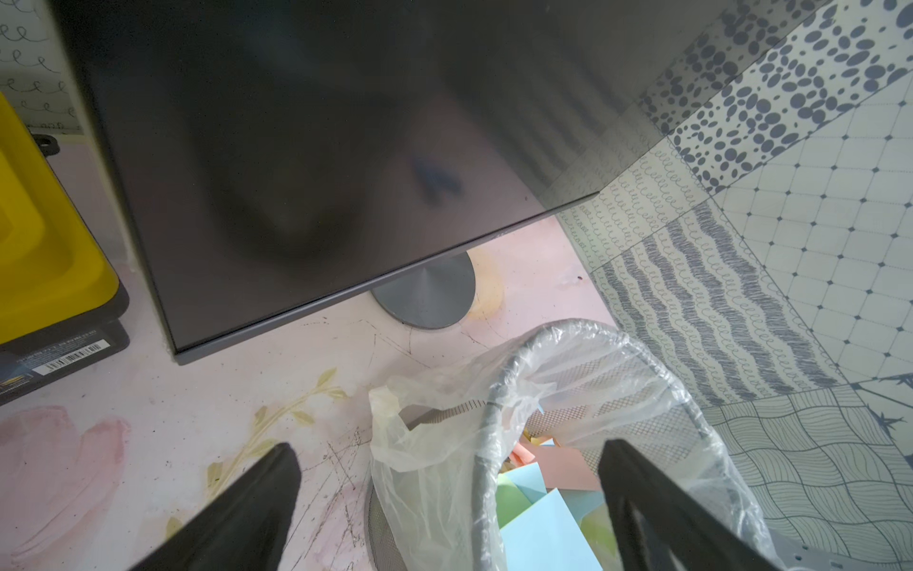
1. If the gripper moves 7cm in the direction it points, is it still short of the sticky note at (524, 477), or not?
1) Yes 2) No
1
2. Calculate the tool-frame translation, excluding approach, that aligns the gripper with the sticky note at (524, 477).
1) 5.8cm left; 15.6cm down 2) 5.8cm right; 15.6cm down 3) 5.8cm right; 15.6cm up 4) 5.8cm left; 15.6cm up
2
